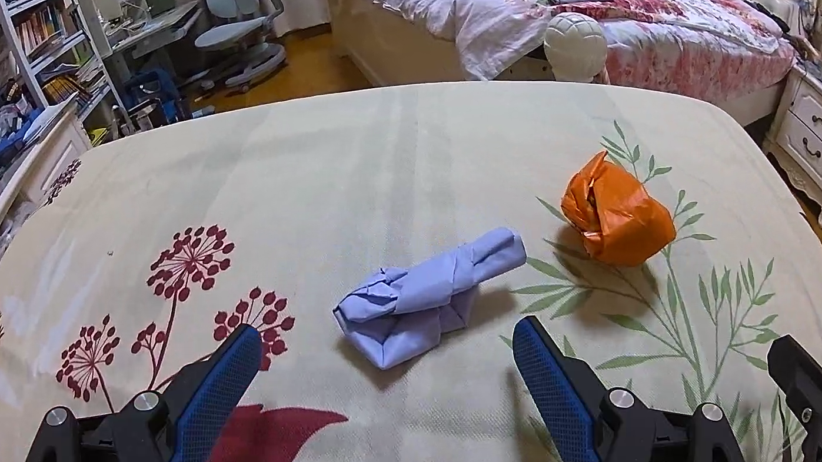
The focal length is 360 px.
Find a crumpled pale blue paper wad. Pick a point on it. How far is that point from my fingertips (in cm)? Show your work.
Where the fingertips would meet: pixel (382, 323), depth ≈ 13.1 cm
Crumpled pale blue paper wad: pixel (429, 296), depth ≈ 12.2 cm
Forward = object depth - fingertip depth = 12.2 - 13.1 = -0.9 cm
Right of the fingertips ≈ 1.6 cm
Down from the fingertips ≈ -1.2 cm
Straight-line distance = √(forward² + right² + down²) = √((-0.9)² + 1.6² + (-1.2)²) = 2.2 cm
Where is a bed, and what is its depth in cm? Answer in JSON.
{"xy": [558, 5], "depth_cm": 43.4}
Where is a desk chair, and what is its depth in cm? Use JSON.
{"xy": [240, 17], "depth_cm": 187.1}
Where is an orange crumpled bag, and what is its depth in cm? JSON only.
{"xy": [614, 220], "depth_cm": 11.1}
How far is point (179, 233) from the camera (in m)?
0.195
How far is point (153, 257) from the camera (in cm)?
18.4
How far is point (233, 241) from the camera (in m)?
0.183
